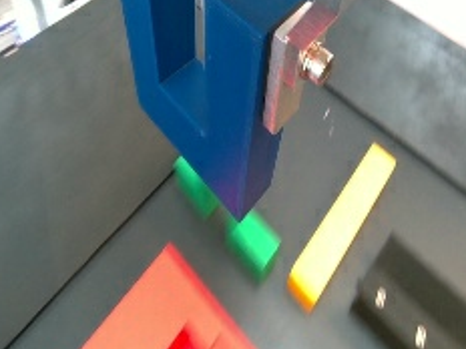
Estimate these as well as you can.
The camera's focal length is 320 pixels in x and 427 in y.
Is the green block at (252, 239) narrow enough for a 7.4cm grip? (yes/no)
yes
What is the camera-frame offset (left/right, up/down, forward/back) of the long yellow bar at (318, 263) relative to the green block at (252, 239)? I need it in centimeters.
7.8 right, 2.0 down, 0.6 back
